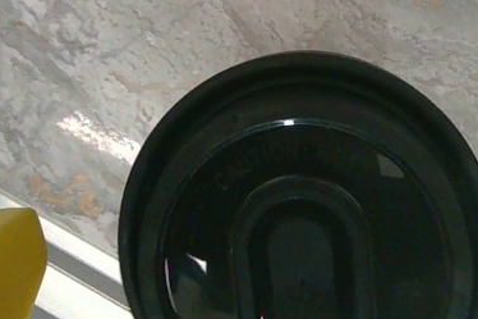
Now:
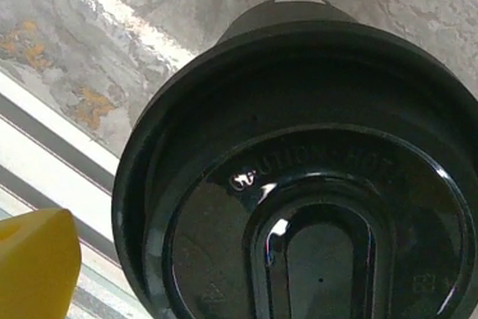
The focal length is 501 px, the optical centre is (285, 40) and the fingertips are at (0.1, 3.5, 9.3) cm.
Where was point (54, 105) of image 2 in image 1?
[110, 250]
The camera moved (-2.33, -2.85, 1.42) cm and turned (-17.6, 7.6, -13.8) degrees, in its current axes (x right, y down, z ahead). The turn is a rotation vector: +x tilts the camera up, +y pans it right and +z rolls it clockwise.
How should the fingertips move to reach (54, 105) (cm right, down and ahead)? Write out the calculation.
In image 1: (110, 250)
Lens distortion: small
With the camera's turn undone = (110, 250) rotated by (17.6, -7.6, 13.8) degrees = (18, 39)
Disparity in y = 39 − 105 = -66 px
Pixels from centre = 39 − 40 = -1 px
Depth = (focal length × move down − pixels from centre × move ahead) / disparity = (501 × (-2.85) − (-1) × 1.42) / (-66) = (-1427.85 − (-1.42)) / (-66) = -1426.43 / (-66) = 21.6 cm
Right of the camera = (x − centre x) × depth / focal length = (54 − 285) × 21.6 / 501 = -10.0 cm
Down from the camera = (y − centre y) × depth / focal length = (105 − 40) × 21.6 / 501 = 2.8 cm
Offset = (right, down, depth) − fingertips = (-10.0, 2.8, 21.6) − (0.1, 3.5, 9.3) = (-10.1, -0.7, 12.3) cm
Would the fingertips close on that exact spot? no
